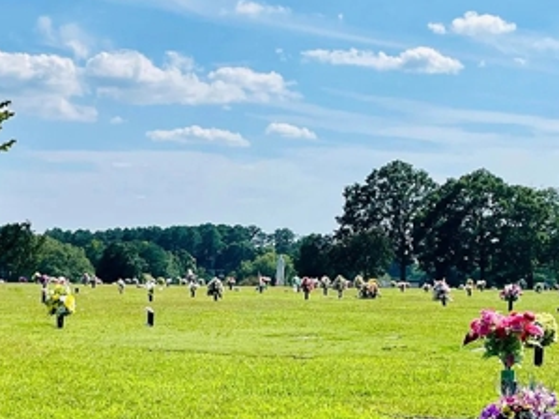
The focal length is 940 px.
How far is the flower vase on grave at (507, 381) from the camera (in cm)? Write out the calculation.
Opposite edges: (508, 367), (508, 395)
Real size ≈ 25.4 cm
Size in the image = 395 - 367 = 28 px
Depth = focal length × real size / size in the image = 940 × 25.4 / 28 = 852.7 cm
